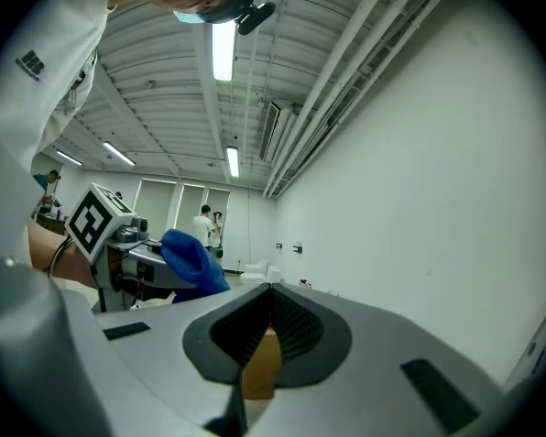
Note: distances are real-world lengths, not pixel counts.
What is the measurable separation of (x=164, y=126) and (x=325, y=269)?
142.39 inches

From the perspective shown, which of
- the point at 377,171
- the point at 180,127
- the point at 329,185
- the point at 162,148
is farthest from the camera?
the point at 162,148

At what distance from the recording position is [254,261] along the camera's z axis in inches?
167.13

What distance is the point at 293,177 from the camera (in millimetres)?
2888

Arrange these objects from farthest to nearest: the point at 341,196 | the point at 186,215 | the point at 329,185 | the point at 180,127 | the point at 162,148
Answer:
1. the point at 186,215
2. the point at 162,148
3. the point at 180,127
4. the point at 329,185
5. the point at 341,196

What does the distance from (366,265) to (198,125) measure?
308.0 centimetres

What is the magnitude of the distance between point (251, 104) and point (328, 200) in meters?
1.698

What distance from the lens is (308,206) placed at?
2.189 m

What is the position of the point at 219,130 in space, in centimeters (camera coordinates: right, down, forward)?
(-90.1, -149.1, 200.4)

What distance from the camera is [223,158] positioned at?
2.797m

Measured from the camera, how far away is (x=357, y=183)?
1140mm

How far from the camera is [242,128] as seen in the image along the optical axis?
83.17 inches

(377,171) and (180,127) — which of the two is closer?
(377,171)

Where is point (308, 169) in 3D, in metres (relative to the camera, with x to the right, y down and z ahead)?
(0.641, -0.895, 2.380)

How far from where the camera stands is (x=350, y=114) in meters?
1.241

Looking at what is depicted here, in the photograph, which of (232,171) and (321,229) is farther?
(232,171)

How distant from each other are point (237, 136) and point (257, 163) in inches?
39.21

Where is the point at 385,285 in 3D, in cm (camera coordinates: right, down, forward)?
(72.8, 43.5, 70.4)

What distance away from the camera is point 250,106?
5.389ft

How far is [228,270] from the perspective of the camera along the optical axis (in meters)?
4.057

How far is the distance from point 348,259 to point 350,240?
0.173m

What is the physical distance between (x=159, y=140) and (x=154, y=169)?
2.118m

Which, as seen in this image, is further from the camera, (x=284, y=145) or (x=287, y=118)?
(x=284, y=145)
